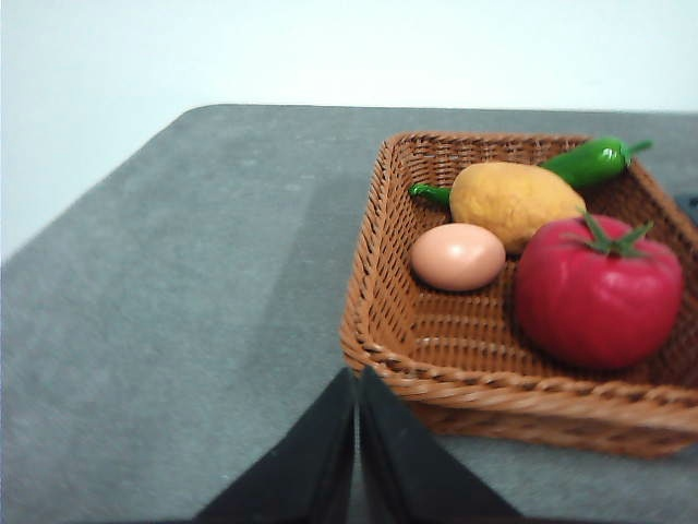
(1) What's the along-axis gap between the gripper tips and the tomato at <597, 288>? No need to be exact. Write numbers in words.
Solution: four inches
(2) Is the tomato at <597, 288> left or right of the gripper, and by how much? No need to be exact. Write numbers in words.
Solution: four inches right
(3) Tell me how far the end effector's fingertips are from the egg at <456, 257>. No need to be exact. Write numbers in words.
Solution: eight inches
(4) The brown woven wicker basket at <452, 352> - right of the hand or not?
Solution: yep
(5) Along the approach direction, how far must the gripper still advance to reach the brown woven wicker basket at <452, 352>? No need to be exact. Write numbers in words.
Solution: six inches
